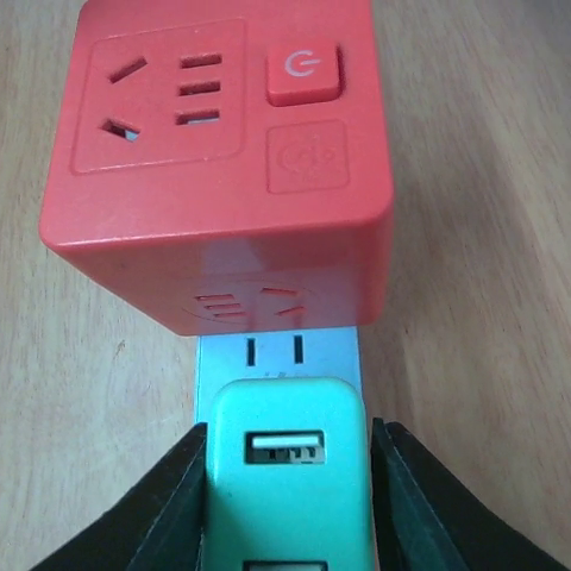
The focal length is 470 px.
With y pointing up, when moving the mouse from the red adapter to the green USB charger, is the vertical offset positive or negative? negative
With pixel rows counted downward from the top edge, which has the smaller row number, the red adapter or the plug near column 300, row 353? the red adapter
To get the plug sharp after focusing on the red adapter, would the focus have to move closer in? no
